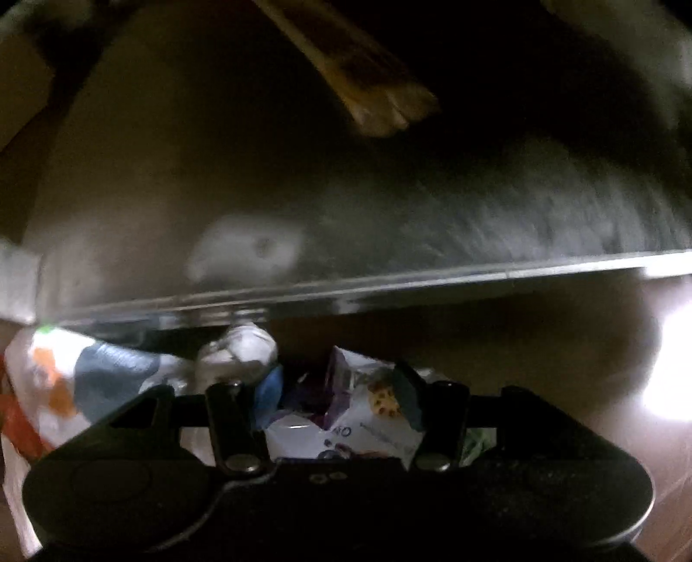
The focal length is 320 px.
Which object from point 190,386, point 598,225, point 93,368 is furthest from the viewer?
point 190,386

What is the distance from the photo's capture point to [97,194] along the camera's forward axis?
9.8cm

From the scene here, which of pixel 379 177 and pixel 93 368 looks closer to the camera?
pixel 379 177

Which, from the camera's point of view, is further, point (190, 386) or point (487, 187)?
point (190, 386)

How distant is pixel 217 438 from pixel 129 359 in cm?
10.4

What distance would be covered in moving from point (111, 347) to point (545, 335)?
0.831ft

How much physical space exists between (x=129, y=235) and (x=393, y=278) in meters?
0.091

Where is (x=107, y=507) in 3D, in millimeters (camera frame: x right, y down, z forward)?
(-40, 36, 34)

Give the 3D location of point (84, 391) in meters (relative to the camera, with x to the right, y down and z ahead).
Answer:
(-0.119, 0.045, 0.108)

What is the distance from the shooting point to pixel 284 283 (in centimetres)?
8.9

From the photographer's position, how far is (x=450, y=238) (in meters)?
0.088

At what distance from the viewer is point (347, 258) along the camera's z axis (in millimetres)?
89

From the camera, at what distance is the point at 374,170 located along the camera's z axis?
0.092m

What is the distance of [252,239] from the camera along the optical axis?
91mm

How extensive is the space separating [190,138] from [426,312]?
0.507 ft

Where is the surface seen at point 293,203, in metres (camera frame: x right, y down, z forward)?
(-0.014, -0.027, 0.092)

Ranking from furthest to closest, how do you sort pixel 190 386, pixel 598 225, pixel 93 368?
1. pixel 190 386
2. pixel 93 368
3. pixel 598 225

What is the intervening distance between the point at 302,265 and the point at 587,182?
108 mm

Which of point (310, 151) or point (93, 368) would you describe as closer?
point (310, 151)

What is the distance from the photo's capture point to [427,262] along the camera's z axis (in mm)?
88

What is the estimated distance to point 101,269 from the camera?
0.094 metres

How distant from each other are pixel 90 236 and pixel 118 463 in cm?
9.3

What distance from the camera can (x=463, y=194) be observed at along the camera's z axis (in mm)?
89
